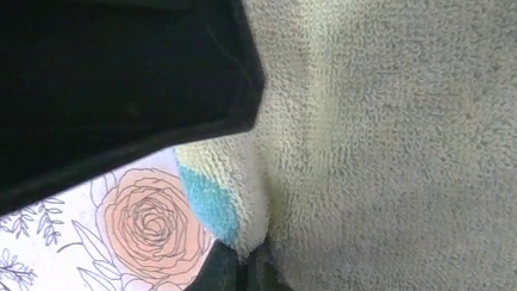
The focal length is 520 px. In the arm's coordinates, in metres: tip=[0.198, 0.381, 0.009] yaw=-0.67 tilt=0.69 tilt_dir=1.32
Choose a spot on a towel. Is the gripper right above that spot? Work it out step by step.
Towel: pixel (481, 177)
Going straight down, the gripper lands at: (243, 249)
Gap right in the picture ~ 0.060 m
Gap up in the picture ~ 0.027 m
Picture right, in the arm's axes = (cos(yaw), sin(yaw)) = (cos(-0.67), sin(-0.67)) = (0.784, -0.621)
Picture up, in the arm's axes = (-sin(yaw), cos(yaw)) = (0.621, 0.784)
Move = gap right * picture right + gap up * picture up = 0.060 * (0.784, -0.621) + 0.027 * (0.621, 0.784) = (0.064, -0.016) m
New position = tip + move = (0.198, 0.381) + (0.064, -0.016) = (0.262, 0.365) m
Length of the move = sqrt(0.064**2 + (-0.016)**2) = 0.066 m
Lined up (within 0.02 m)? 0.066 >= 0.02, so no
